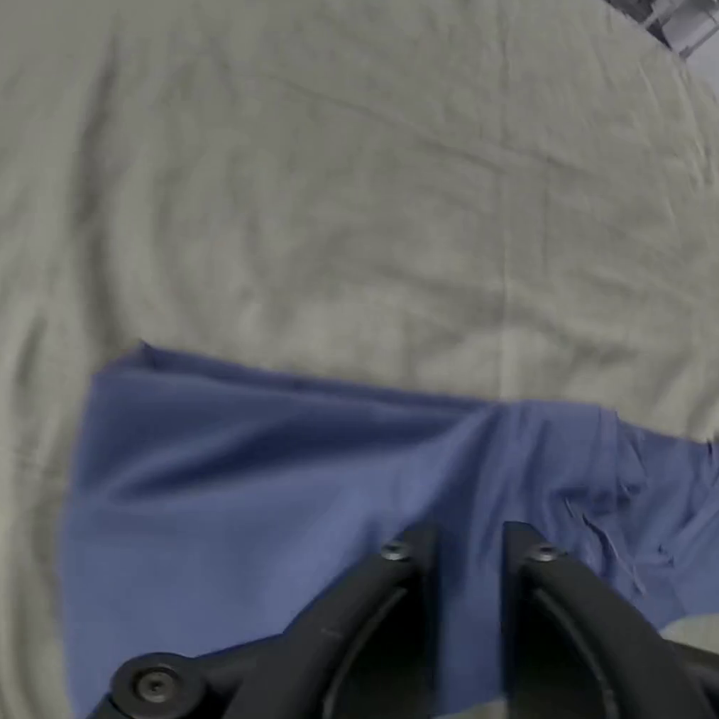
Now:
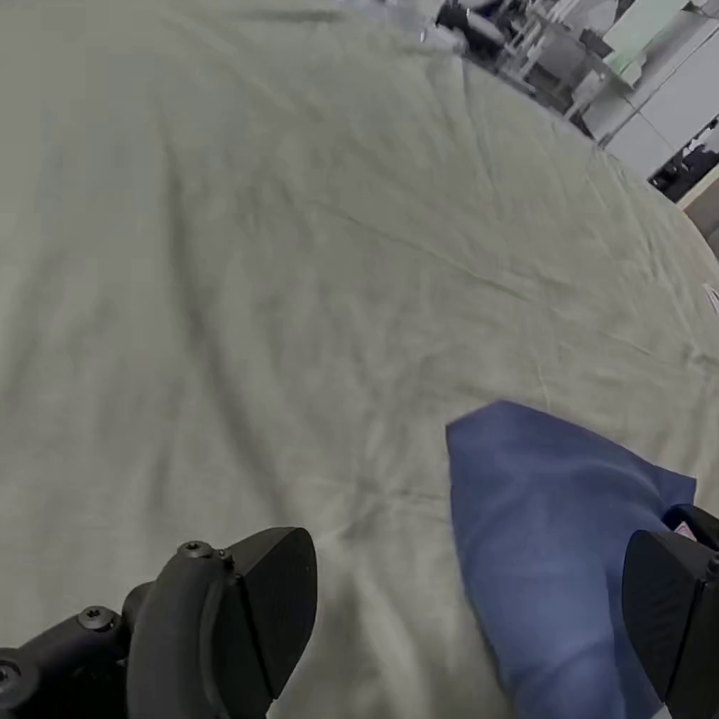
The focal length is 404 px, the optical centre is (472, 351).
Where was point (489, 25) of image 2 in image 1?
out of view
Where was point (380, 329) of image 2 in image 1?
[290, 197]
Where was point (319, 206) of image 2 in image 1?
[257, 75]
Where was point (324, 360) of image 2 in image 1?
[211, 231]
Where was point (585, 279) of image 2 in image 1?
[608, 166]
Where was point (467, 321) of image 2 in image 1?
[414, 193]
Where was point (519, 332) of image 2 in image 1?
[489, 211]
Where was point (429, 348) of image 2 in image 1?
[350, 220]
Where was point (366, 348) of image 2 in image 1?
[266, 218]
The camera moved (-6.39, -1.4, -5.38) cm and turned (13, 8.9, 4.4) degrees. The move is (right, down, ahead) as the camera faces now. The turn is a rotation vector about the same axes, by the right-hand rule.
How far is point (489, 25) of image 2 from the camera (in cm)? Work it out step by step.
In image 1: out of view, so can't triangulate
Estimated depth ≈ 297.3 cm
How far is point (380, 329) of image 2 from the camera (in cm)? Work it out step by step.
In image 1: (290, 197)
Lens distortion: too large to triangulate
Estimated depth ≈ 21.6 cm
